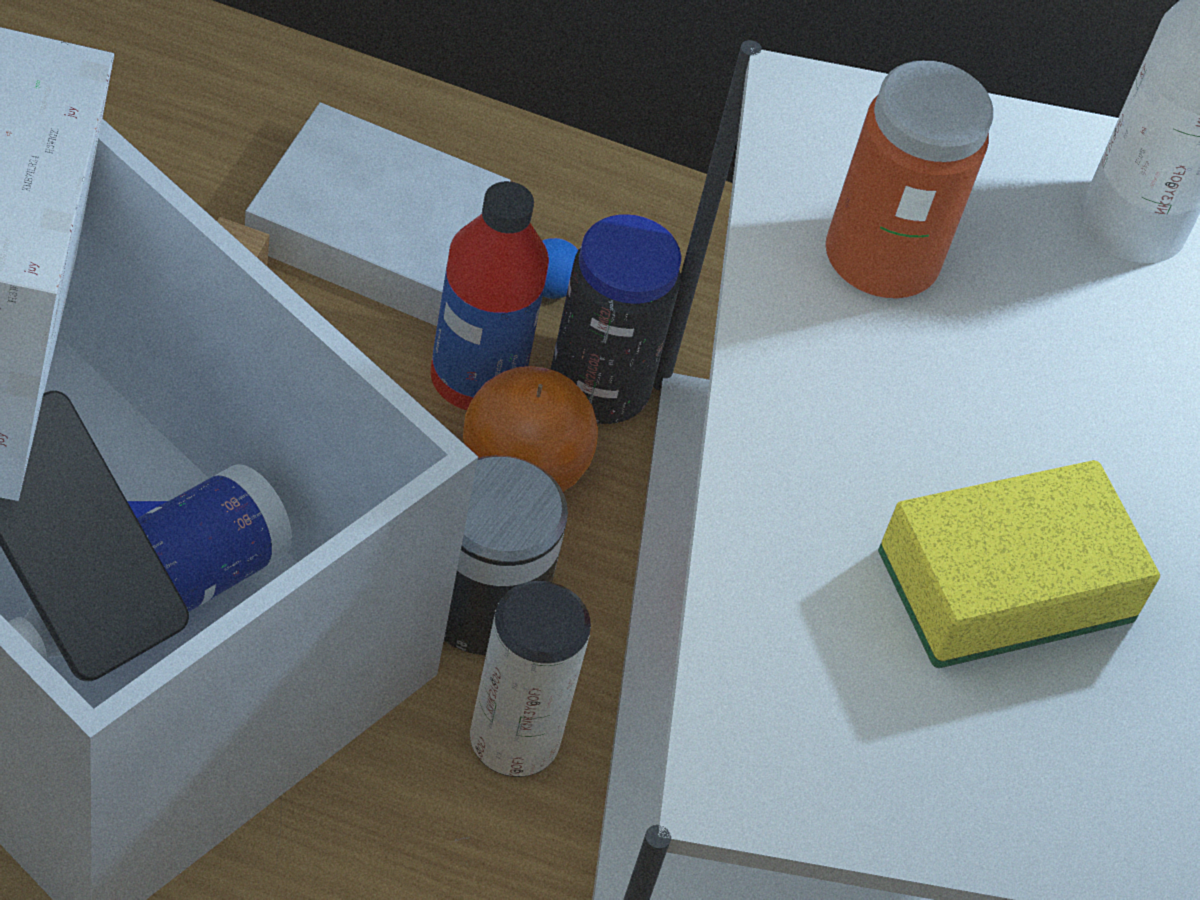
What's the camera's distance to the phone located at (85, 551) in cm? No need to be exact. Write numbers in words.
one hundred forty-seven centimetres
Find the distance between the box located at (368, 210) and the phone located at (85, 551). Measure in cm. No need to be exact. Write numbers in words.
thirty-eight centimetres
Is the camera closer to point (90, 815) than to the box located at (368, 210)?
yes
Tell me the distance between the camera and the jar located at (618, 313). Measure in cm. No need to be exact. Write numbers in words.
one hundred sixty-three centimetres
